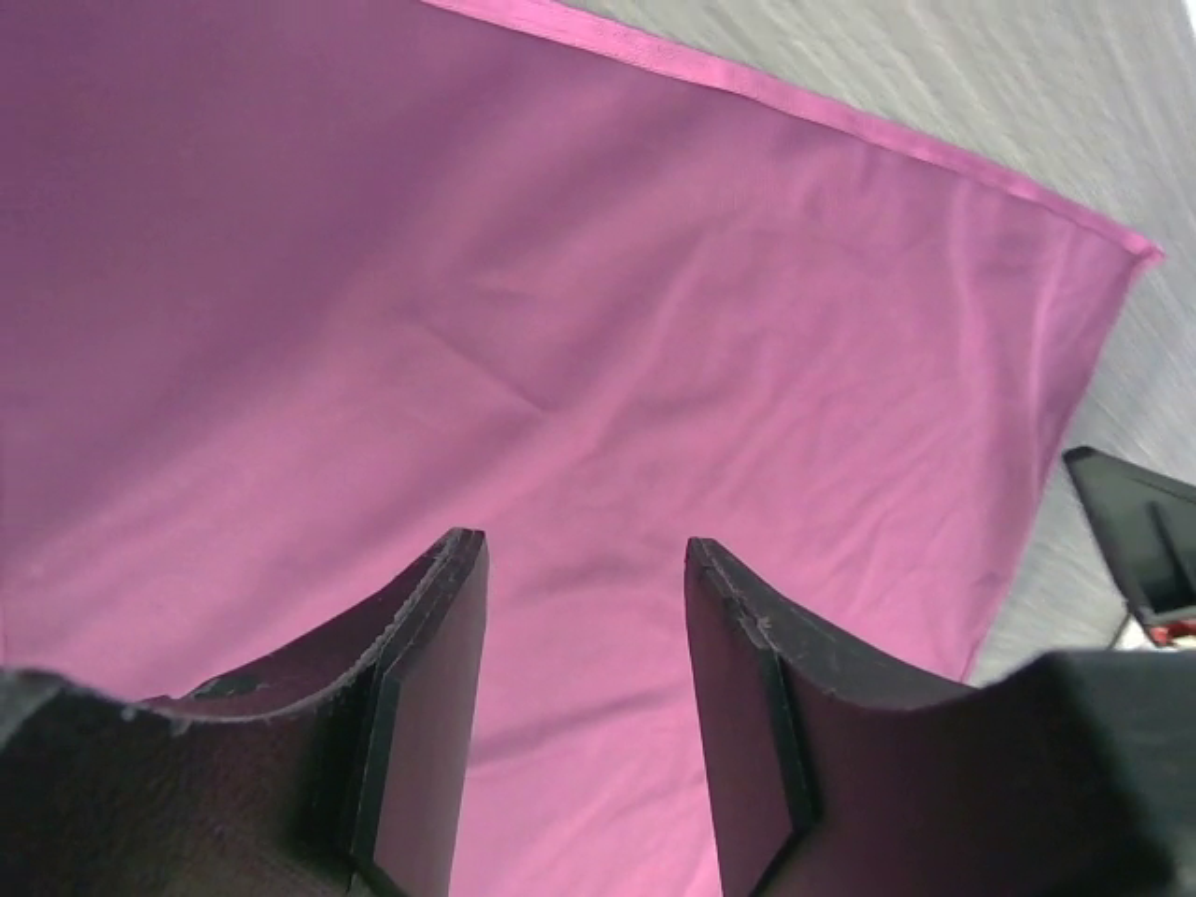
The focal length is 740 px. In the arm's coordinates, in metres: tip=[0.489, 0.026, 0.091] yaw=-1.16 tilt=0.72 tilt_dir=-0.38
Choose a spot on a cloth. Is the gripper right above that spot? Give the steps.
Cloth: at (380, 275)
Spot straight below the gripper: (444, 430)
Error right in the image ≈ -0.014 m
Error up in the image ≈ 0.044 m
Image right, in the arm's axes = (cos(yaw), sin(yaw)) = (cos(-1.16), sin(-1.16)) = (0.399, -0.917)
Image up, in the arm's axes = (-sin(yaw), cos(yaw)) = (0.917, 0.399)
Move = error right * image right + error up * image up = -0.014 * (0.399, -0.917) + 0.044 * (0.917, 0.399) = (0.035, 0.030) m
Target = tip + move = (0.489, 0.026) + (0.035, 0.030) = (0.524, 0.056) m
Length of the move = sqrt(0.035^2 + 0.030^2) = 0.046 m
Lined up (within 0.02 m)? 0.046 >= 0.02, so no
